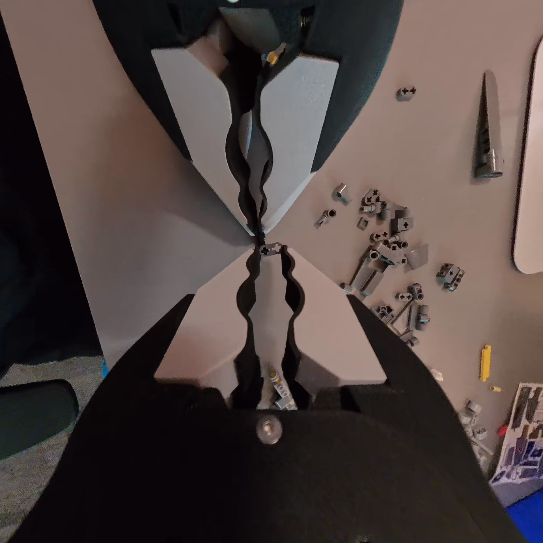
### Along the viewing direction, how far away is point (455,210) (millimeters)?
213

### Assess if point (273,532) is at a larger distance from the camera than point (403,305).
No

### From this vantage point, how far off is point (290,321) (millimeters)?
81

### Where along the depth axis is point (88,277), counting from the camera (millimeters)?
145

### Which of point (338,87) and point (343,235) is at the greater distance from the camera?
point (343,235)

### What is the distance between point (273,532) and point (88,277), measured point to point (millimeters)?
165

